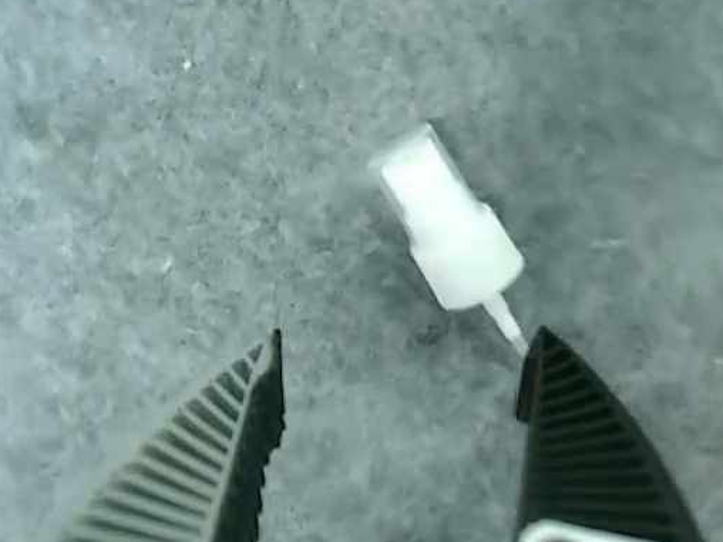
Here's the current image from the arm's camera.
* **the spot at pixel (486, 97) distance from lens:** 15.1 cm.
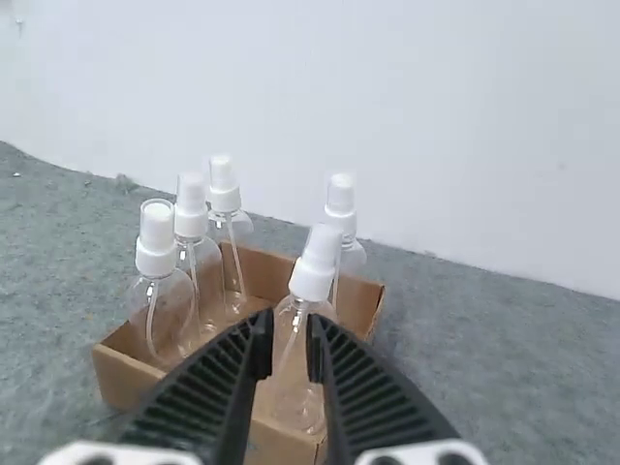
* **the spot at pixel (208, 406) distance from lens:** 8.9 cm.
